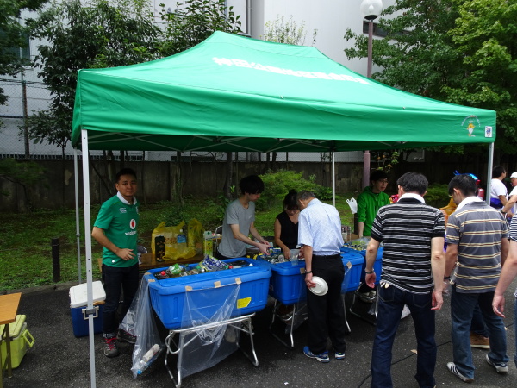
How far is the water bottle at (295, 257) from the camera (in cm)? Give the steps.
Endpoints: (295, 248), (294, 265)
Actual span: about 16.8 cm
Span in pixels = sqrt((295 - 294)^2 + (265 - 248)^2) = 17 px
Focal length: about 340 px
Distance = focal length * actual span / span in pixels = 340 * 16.8 / 17 = 336.0 cm
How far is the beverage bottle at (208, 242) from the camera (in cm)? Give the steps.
Endpoints: (208, 230), (208, 256)
Actual span: about 32.7 cm
Span in pixels = 256 - 230 = 26 px
Distance = focal length * actual span / span in pixels = 340 * 32.7 / 26 = 427.6 cm
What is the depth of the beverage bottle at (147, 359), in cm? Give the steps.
Endpoints: (161, 348), (137, 373)
Actual span: about 30.1 cm
Span in pixels = sqrt((161 - 137)^2 + (373 - 348)^2) = 35 px
Distance = focal length * actual span / span in pixels = 340 * 30.1 / 35 = 292.4 cm
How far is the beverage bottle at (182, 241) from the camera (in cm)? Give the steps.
Endpoints: (181, 229), (181, 254)
Actual span: about 32.7 cm
Span in pixels = 254 - 229 = 25 px
Distance = focal length * actual span / span in pixels = 340 * 32.7 / 25 = 444.7 cm
